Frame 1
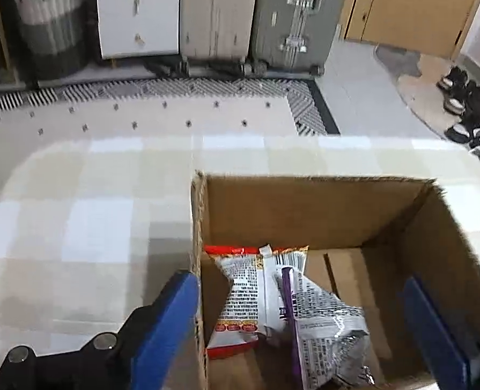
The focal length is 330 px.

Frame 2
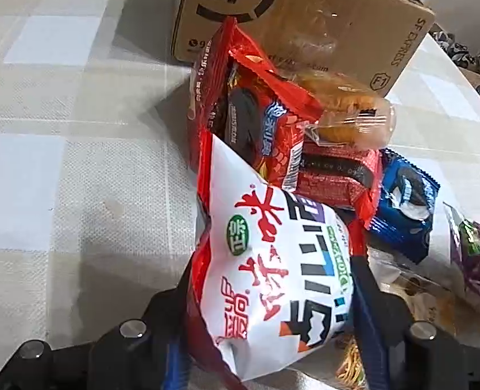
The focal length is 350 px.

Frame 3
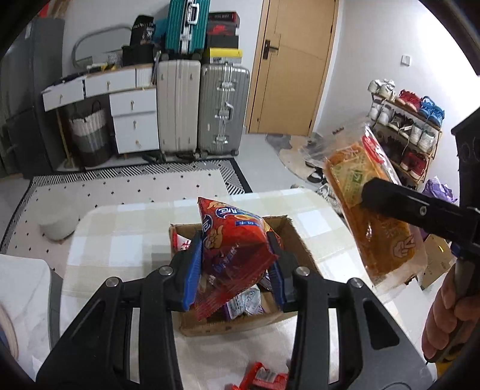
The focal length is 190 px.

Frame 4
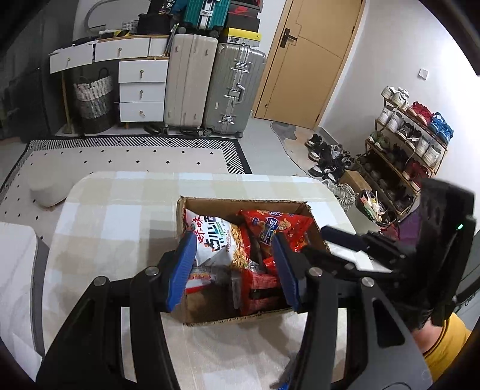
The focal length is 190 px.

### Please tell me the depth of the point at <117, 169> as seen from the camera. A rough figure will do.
Approximately 1190 mm.

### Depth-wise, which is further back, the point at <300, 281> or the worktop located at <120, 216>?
The farther one is the worktop located at <120, 216>.

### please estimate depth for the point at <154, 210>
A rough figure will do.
Estimated at 392 mm.

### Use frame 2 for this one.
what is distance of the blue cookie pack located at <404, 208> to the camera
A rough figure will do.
The depth is 238 mm.

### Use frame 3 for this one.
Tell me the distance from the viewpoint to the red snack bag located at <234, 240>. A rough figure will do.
I'd say 110 mm.

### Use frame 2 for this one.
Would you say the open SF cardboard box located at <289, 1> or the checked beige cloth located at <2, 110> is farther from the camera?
The open SF cardboard box is farther.

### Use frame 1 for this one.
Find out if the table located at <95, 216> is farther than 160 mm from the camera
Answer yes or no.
yes

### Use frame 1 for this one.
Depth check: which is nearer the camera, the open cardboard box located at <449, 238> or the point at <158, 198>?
The open cardboard box located at <449, 238> is closest.

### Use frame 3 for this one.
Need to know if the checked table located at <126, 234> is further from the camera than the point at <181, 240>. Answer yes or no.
yes

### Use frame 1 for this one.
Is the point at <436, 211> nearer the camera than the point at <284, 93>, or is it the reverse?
Should be the point at <436, 211>.

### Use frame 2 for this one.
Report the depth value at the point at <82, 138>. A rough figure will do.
That's 247 mm.

